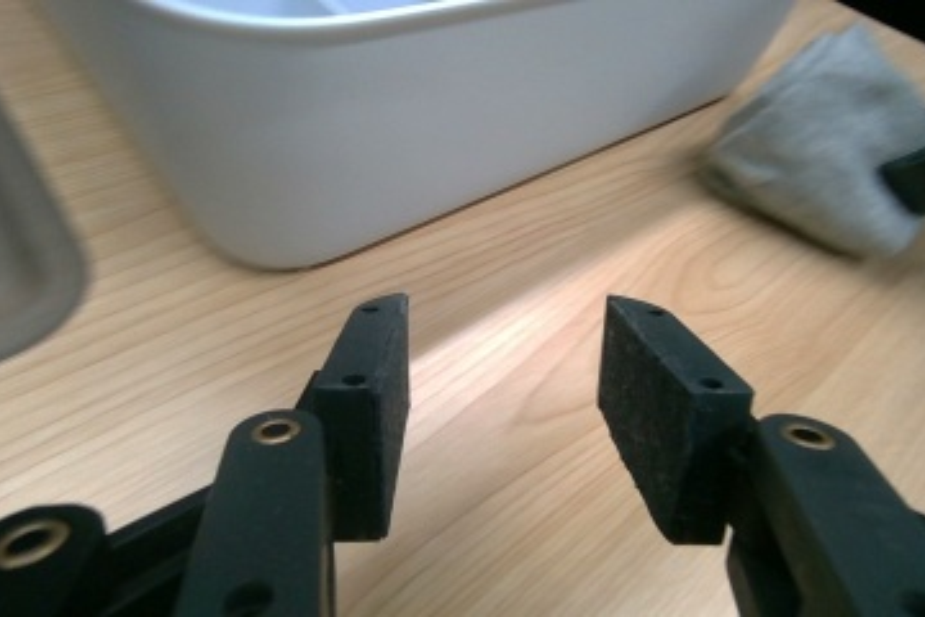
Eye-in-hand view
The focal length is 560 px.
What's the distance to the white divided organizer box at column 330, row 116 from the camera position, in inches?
5.1 inches
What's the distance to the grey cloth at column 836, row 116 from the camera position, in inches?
7.9 inches
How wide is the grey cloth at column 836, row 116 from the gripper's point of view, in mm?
78 millimeters
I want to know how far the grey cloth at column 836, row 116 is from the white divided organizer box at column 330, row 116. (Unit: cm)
18.4 centimeters
